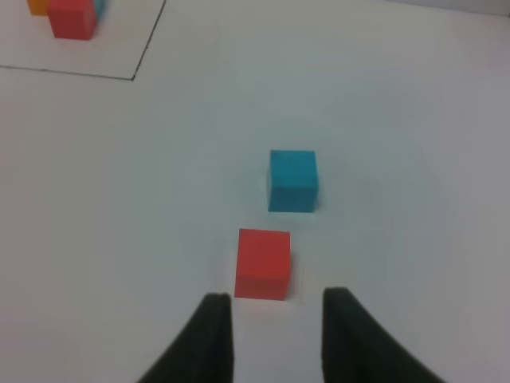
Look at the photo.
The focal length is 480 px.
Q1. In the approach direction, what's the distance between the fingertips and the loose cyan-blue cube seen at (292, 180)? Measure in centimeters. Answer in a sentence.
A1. Counting only the direction the gripper points, the loose cyan-blue cube seen at (292, 180) is ahead of the jaw tips by 28.2 cm.

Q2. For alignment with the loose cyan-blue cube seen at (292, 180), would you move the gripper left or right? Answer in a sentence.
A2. The lateral correction needed for the loose cyan-blue cube seen at (292, 180) is to the right.

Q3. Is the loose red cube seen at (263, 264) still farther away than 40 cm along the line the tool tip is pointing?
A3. No.

